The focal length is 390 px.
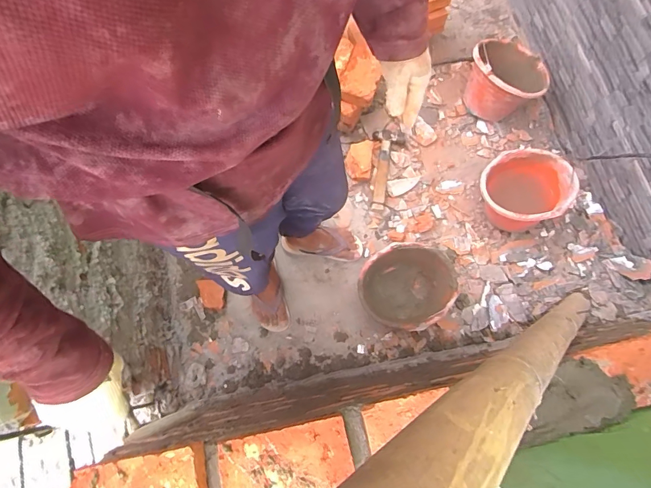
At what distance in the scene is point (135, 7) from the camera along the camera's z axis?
0.492ft

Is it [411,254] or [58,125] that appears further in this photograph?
[411,254]

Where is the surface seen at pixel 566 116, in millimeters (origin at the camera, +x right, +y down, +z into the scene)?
(800, -424, 1329)

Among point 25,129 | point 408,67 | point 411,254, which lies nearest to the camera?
point 25,129

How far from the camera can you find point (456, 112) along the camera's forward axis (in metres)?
1.393

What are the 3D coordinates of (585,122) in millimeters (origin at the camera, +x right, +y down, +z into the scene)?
(816, -385, 1258)

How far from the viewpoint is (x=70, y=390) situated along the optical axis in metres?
0.418

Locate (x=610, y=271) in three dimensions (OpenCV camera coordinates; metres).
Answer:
(0.824, 0.079, 1.168)

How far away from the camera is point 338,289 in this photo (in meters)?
1.204

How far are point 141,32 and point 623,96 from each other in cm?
134.8

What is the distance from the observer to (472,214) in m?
1.275

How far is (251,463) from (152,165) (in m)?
0.486

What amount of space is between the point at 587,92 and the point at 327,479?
131.3cm

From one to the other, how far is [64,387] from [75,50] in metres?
0.389

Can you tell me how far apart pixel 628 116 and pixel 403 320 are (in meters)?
0.837

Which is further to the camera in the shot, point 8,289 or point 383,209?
point 383,209

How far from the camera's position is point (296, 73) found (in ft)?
0.931

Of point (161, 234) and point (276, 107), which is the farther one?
point (161, 234)

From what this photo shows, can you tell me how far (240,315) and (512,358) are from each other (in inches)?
36.21

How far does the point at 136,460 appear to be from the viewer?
1.894ft

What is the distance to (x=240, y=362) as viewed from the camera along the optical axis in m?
1.144

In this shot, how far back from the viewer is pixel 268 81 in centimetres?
26.3

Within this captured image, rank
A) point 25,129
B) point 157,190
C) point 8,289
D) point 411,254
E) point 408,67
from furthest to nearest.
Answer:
point 411,254
point 408,67
point 8,289
point 157,190
point 25,129
